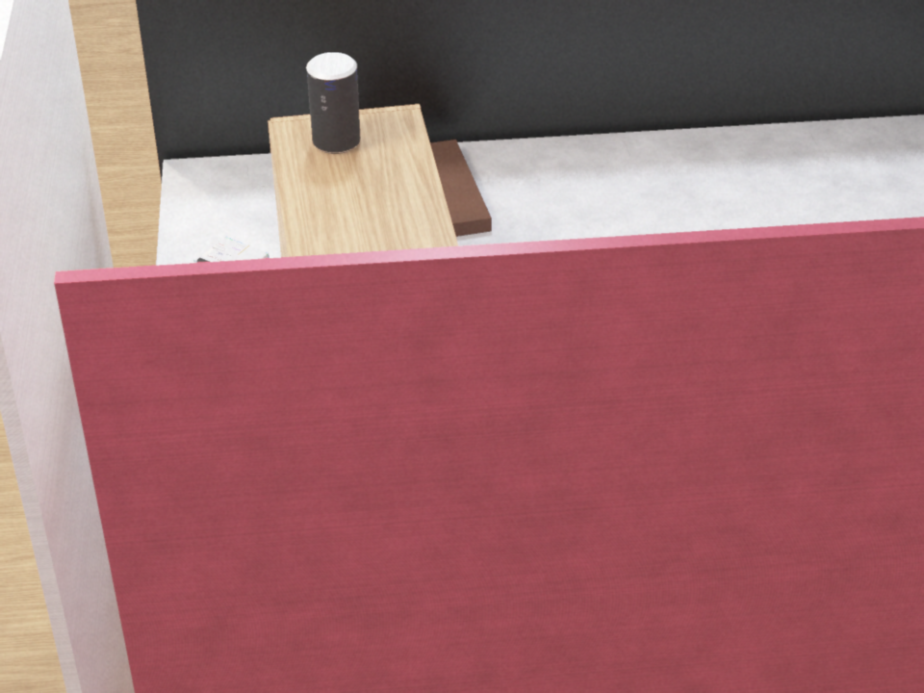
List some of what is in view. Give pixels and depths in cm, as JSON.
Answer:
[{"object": "can", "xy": [334, 103], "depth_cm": 230.1}]

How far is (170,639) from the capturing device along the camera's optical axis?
2.101 meters

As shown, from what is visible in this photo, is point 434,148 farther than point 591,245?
Yes

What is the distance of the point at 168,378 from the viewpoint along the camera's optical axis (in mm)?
1846

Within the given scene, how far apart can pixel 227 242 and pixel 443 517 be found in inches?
31.50

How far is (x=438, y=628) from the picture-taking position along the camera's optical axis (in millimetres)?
2135

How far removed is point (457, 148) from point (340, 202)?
0.614 metres

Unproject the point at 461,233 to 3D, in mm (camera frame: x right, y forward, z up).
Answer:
(-1, 2698, 175)

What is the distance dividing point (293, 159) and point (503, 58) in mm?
607

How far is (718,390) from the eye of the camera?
76.01 inches

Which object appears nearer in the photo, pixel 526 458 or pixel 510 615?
pixel 526 458

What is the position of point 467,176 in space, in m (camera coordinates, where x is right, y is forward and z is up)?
(0.008, 2.783, 0.271)

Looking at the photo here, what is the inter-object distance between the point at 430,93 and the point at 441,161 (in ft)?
0.407

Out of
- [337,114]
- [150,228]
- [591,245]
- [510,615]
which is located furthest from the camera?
[150,228]

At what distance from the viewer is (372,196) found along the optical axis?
2276 mm

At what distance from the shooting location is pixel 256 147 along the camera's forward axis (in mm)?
2894

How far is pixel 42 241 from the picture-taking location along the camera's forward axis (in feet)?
7.590

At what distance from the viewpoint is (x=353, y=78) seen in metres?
2.297
